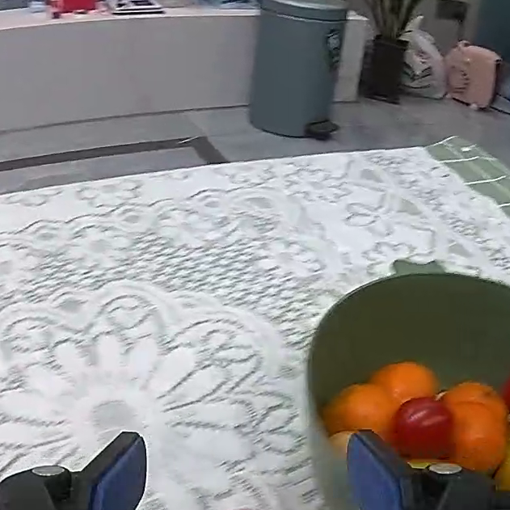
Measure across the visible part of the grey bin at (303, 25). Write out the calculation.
Real span ≈ 23.5 cm
Edges: (254, 57), (337, 69)
Span in the image = √((337 - 254)² + (69 - 57)²) = 84 px
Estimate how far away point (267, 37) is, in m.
1.574
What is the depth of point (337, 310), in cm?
30.7
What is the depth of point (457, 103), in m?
2.152
